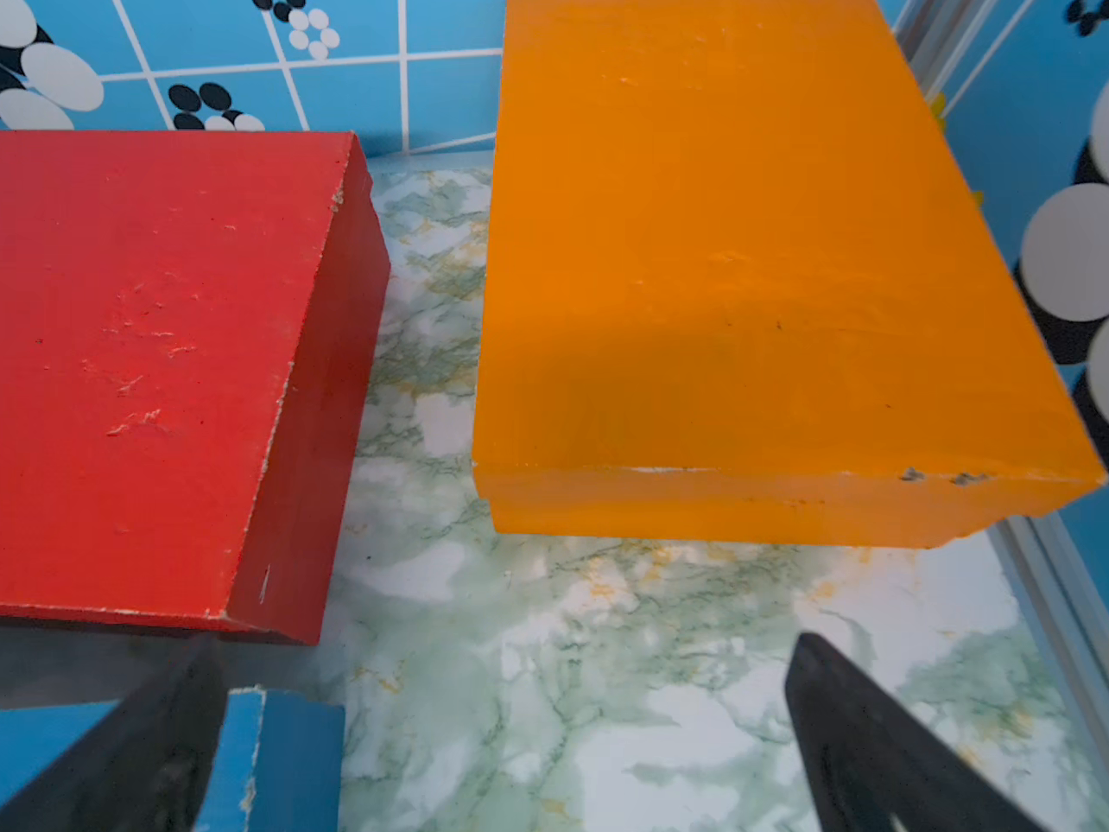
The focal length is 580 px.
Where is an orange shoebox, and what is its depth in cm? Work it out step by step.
Location: (766, 365)
Edges: (489, 252), (1005, 267)
Span in pixels = sqrt((1005 - 489)^2 + (267 - 252)^2) = 516 px
Real span ≈ 24.4 cm
Distance from the camera = focal length * real span / span in pixels = 580 * 24.4 / 516 = 27.4 cm
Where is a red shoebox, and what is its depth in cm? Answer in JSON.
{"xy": [1, 386], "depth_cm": 26.3}
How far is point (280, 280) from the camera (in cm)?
28.8
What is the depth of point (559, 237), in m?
0.296
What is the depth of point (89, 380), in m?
0.263
